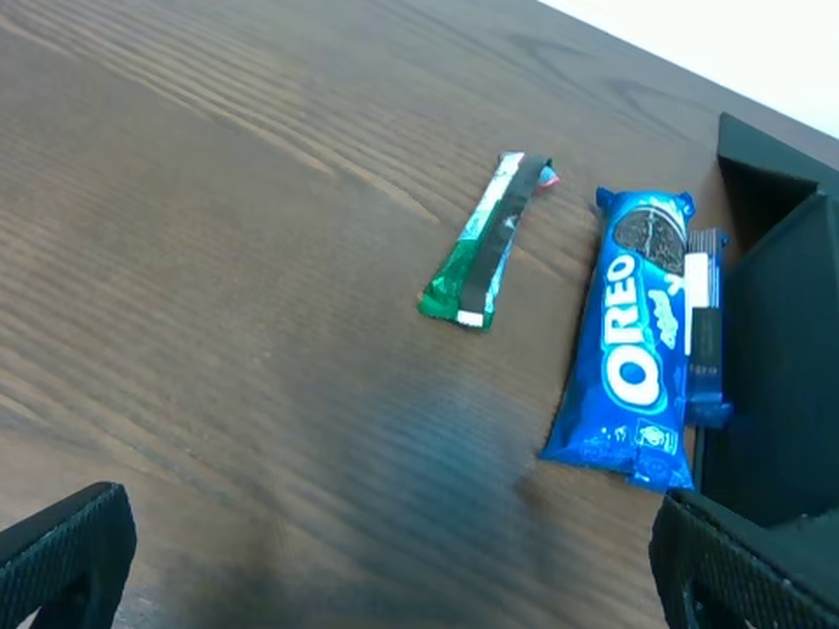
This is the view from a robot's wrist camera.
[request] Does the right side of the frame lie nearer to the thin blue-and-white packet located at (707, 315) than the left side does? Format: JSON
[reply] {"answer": "yes"}
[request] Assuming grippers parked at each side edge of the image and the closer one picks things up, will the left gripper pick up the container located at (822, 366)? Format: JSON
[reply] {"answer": "no"}
